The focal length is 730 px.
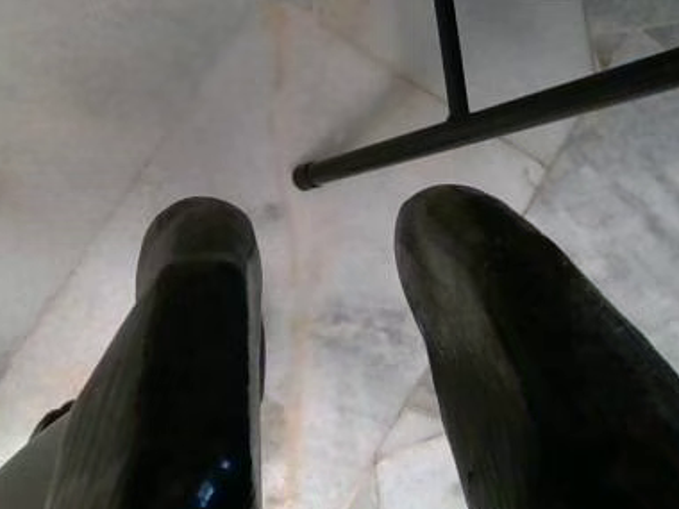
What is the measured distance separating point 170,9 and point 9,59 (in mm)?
155

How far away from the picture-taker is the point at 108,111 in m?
0.633

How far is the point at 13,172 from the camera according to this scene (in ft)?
2.034

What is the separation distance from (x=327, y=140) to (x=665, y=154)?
1.076 feet

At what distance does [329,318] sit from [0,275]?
0.300m

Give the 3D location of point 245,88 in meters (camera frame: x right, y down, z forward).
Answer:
(-0.087, -0.153, 0.652)

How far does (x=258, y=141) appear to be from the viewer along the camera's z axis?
0.654 m

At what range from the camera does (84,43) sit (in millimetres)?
630

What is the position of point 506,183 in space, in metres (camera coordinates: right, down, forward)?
(0.155, -0.067, 0.695)

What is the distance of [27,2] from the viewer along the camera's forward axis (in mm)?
623

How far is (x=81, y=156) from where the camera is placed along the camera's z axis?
629 mm

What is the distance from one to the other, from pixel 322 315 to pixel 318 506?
173 millimetres

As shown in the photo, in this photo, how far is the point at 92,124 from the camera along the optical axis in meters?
0.631

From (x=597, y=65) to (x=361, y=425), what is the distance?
410 millimetres

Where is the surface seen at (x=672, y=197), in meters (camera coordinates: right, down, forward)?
(0.317, -0.055, 0.723)

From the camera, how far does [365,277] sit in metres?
0.670

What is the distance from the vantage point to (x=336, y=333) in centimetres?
66.6

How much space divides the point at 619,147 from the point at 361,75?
258 mm
